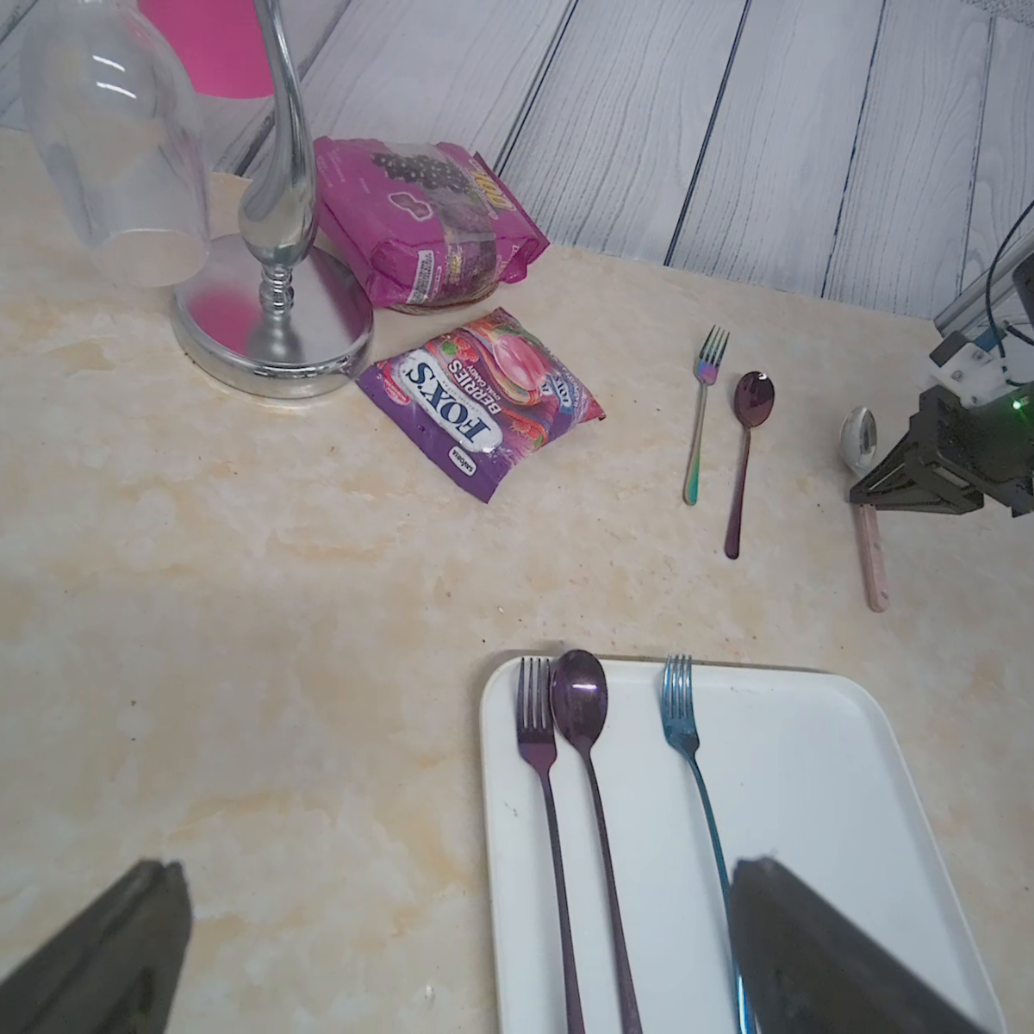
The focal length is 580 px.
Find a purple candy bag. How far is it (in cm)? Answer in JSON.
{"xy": [428, 224], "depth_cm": 42.0}
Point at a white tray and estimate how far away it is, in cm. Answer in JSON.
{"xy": [801, 759], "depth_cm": 37.9}
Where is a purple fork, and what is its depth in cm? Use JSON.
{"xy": [537, 744], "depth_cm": 32.7}
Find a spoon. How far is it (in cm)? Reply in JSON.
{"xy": [577, 673], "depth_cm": 33.8}
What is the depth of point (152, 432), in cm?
36.4
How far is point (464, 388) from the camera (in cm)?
41.0
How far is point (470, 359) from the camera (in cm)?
42.0
